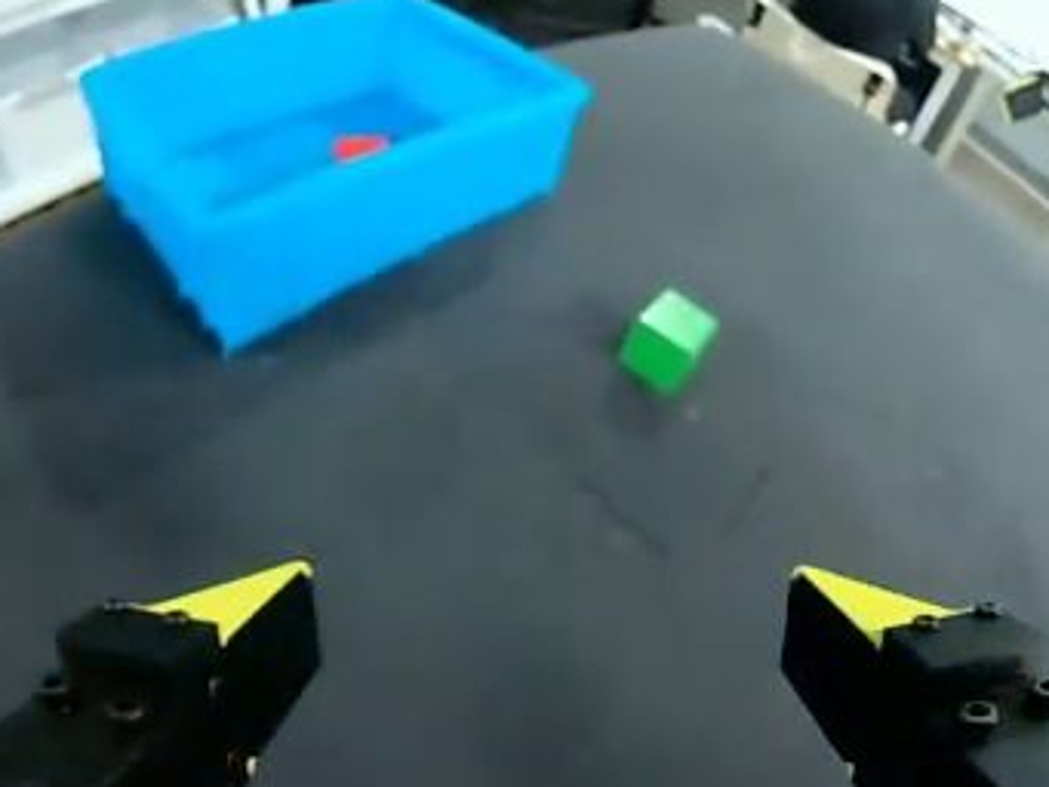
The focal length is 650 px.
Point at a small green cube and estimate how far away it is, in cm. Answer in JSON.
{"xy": [669, 336], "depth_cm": 28.2}
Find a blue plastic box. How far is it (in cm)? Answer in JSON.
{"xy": [219, 124], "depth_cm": 33.4}
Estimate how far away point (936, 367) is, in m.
0.38
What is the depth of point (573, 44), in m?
0.58
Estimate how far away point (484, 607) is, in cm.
20.7
